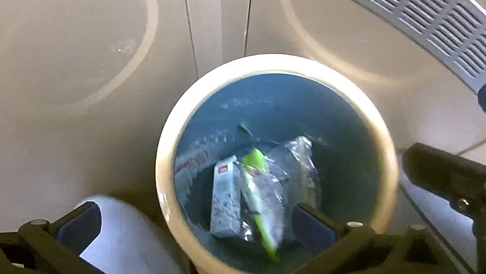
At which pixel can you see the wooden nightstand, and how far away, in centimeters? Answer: not in view
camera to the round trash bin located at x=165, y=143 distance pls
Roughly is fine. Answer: roughly 36cm
